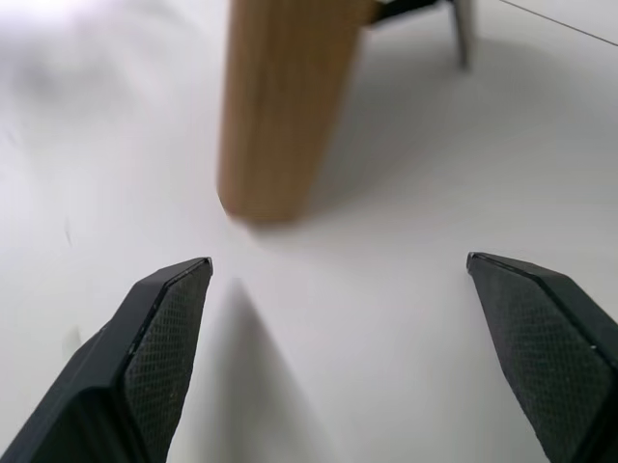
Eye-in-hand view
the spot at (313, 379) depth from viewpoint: 98mm
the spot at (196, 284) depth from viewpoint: 90mm
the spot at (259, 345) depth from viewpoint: 105mm
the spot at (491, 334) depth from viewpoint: 88mm
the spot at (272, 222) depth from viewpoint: 129mm
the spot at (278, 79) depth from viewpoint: 92mm
